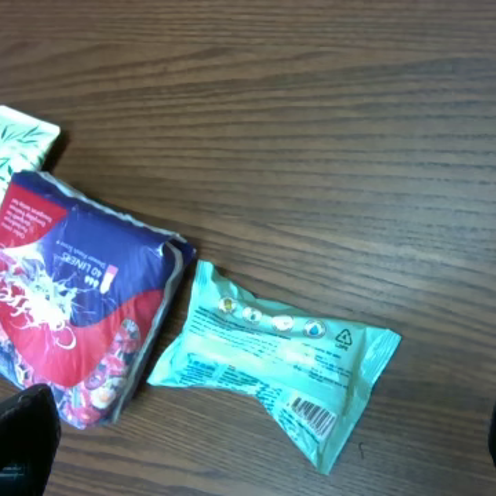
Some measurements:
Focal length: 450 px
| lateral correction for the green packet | left 1 cm |
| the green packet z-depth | 26 cm |
